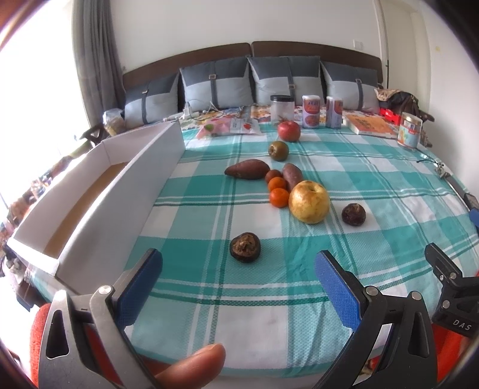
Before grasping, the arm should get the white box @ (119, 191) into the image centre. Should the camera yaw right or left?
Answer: left
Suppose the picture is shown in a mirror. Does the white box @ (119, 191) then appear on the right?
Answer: yes
